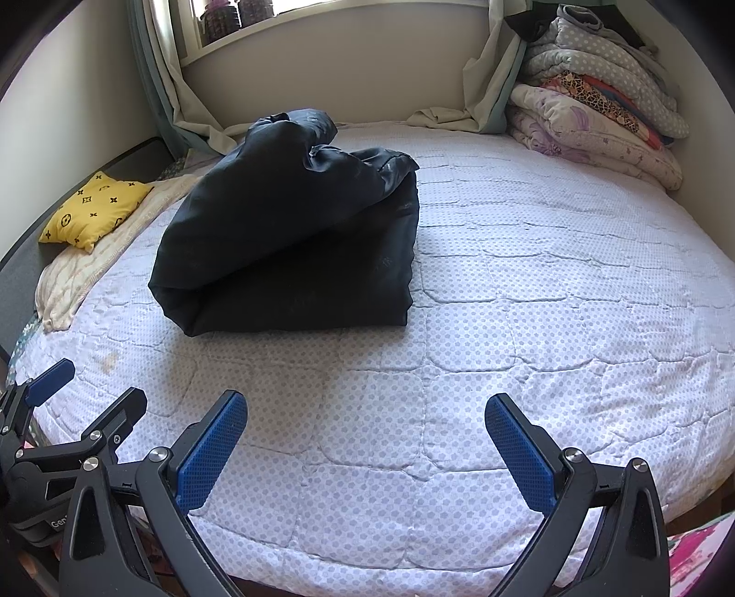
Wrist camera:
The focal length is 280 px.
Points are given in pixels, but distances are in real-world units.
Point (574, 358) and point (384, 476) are twenty centimetres apart.
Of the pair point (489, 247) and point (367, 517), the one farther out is point (489, 247).
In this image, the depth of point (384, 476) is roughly eighteen centimetres.
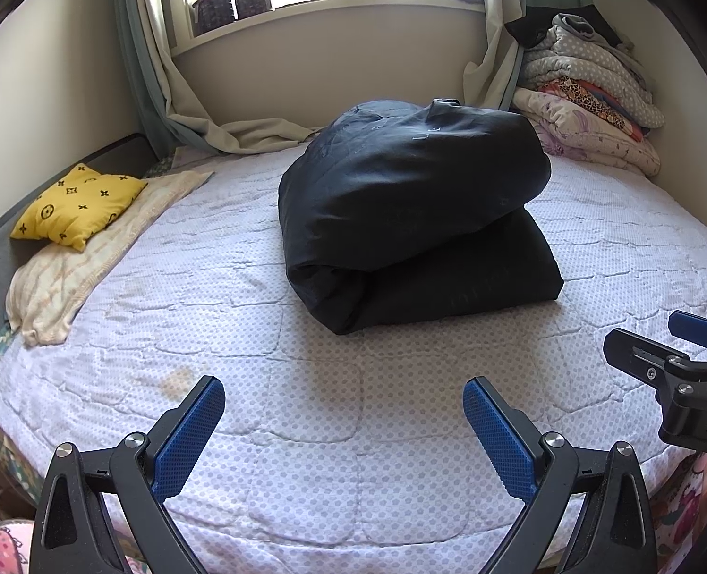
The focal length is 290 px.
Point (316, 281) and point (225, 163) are seventy-six centimetres apart.
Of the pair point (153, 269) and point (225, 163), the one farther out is point (225, 163).
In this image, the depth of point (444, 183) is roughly twenty-one centimetres.
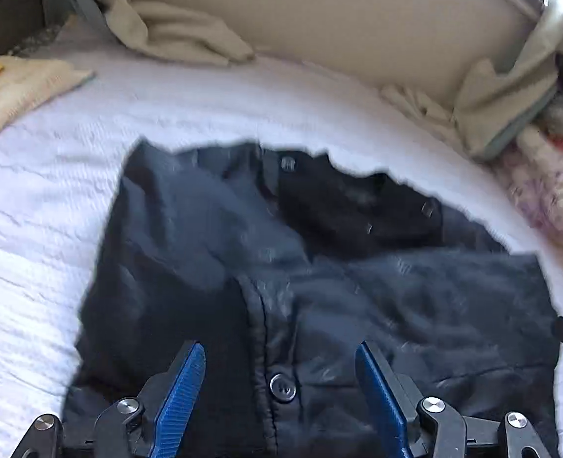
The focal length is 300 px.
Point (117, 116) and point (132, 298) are thirty-four centimetres apart.
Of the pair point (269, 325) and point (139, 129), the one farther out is point (139, 129).
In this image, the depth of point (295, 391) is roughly thirteen centimetres.
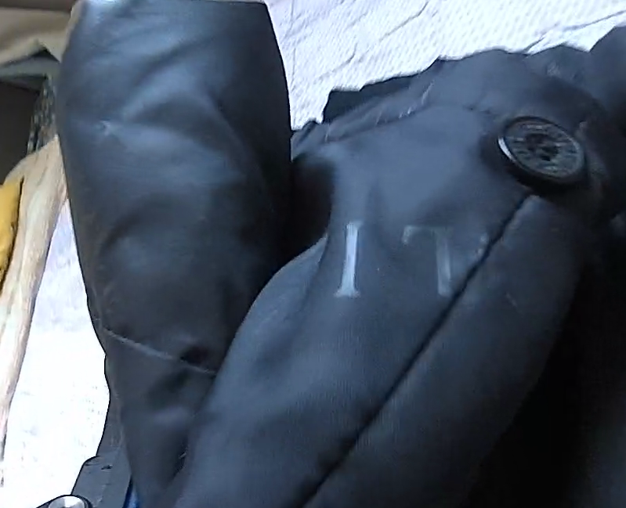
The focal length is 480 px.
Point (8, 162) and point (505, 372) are one hundred twenty centimetres apart.
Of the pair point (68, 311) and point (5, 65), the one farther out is point (5, 65).
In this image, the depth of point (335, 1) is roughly thirty-six centimetres.
